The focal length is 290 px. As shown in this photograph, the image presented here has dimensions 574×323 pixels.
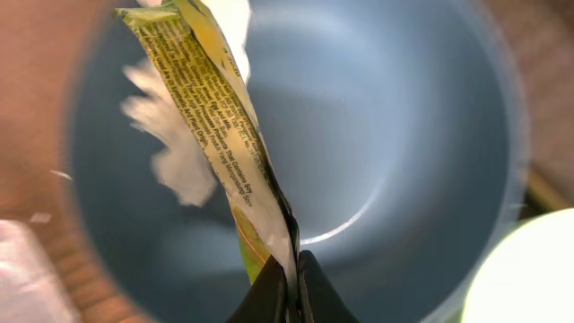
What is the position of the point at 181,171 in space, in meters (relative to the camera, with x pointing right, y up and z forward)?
(-0.061, -0.006, 0.165)

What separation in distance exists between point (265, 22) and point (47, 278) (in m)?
0.194

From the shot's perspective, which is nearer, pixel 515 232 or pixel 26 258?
pixel 515 232

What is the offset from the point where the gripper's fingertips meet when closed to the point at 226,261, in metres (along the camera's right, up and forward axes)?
(-0.034, -0.022, 0.066)

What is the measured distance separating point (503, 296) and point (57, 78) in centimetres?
26.3

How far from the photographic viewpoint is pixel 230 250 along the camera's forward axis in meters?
0.163

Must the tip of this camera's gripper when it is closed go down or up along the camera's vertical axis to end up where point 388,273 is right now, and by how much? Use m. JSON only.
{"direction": "down", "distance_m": 0.020}

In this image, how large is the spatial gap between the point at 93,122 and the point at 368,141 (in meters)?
0.145

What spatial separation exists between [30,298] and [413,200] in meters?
0.220

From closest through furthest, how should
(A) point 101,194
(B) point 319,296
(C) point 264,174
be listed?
(B) point 319,296 < (C) point 264,174 < (A) point 101,194

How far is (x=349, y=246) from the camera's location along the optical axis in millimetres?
159

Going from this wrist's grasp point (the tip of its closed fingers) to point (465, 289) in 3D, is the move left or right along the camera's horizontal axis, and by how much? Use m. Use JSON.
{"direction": "right", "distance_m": 0.070}

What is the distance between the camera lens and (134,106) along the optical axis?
157 mm

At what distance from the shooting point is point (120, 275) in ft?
0.446

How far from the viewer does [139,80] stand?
156mm

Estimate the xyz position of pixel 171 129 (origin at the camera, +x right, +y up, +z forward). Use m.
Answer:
(-0.066, 0.018, 0.164)

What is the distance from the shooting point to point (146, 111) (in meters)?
0.161

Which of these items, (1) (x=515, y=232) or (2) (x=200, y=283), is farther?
(2) (x=200, y=283)

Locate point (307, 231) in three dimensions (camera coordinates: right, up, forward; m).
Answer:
(0.010, -0.039, 0.165)

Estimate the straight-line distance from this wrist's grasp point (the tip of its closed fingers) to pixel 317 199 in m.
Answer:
0.074

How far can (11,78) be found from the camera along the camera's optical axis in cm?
18.3

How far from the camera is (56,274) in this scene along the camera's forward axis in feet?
0.553

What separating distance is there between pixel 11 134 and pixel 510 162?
0.269 m

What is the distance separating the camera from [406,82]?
152 mm

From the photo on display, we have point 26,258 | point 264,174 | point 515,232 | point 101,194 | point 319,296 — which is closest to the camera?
point 319,296

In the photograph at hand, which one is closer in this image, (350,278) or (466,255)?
(466,255)

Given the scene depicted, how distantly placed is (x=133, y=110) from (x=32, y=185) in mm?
85
